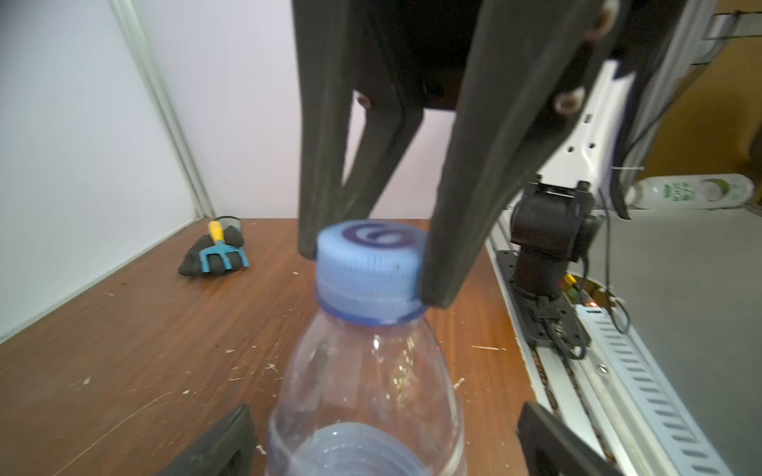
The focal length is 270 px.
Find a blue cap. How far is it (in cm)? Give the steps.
Position in the image: (370, 264)
Edge pixels: (316, 273), (420, 272)
Apparent size = sqrt((420 - 316)**2 + (273 - 272)**2) = 104 px
Actual size ~ 2.7 cm
Depth = focal length * actual size / apparent size = 270 * 2.7 / 104 = 7.0 cm
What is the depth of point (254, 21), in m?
0.509
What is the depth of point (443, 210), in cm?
6.1
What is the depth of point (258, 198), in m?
0.693
